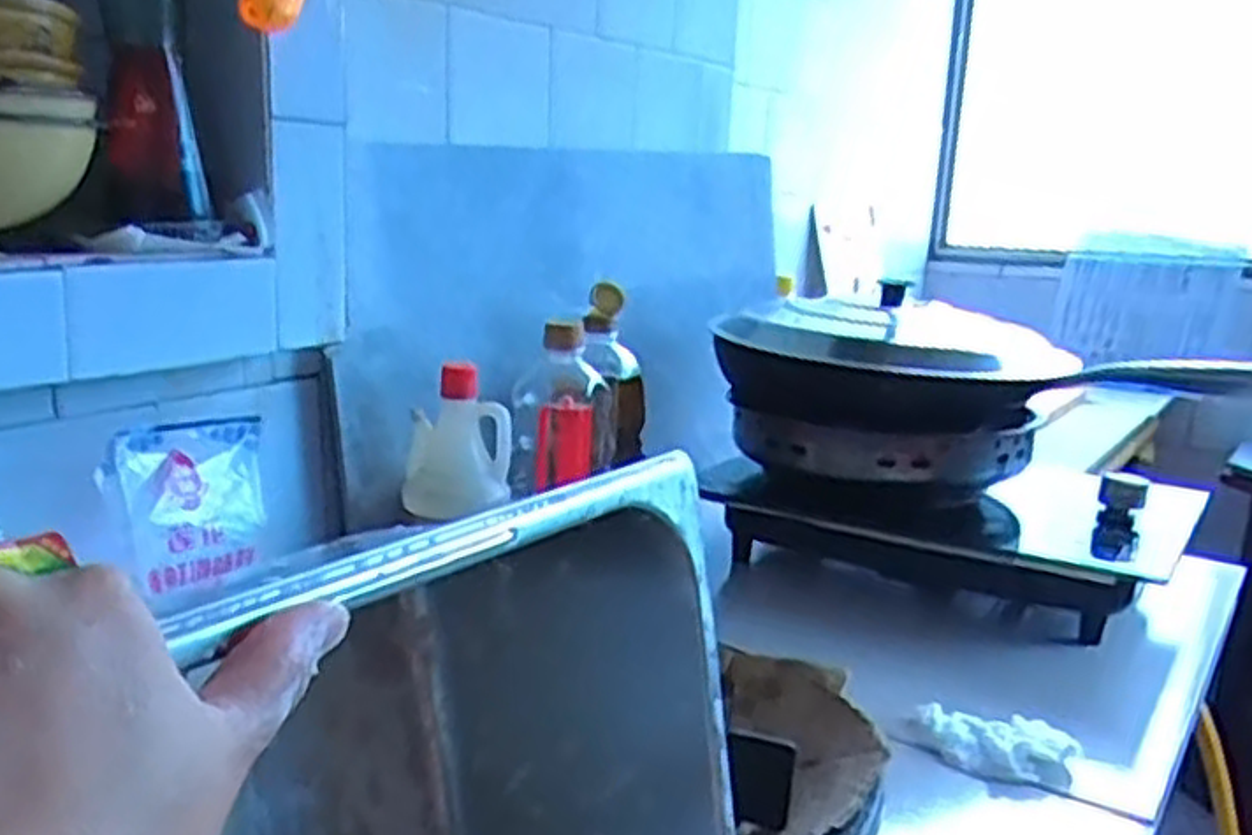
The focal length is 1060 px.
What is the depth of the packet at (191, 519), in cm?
70.9
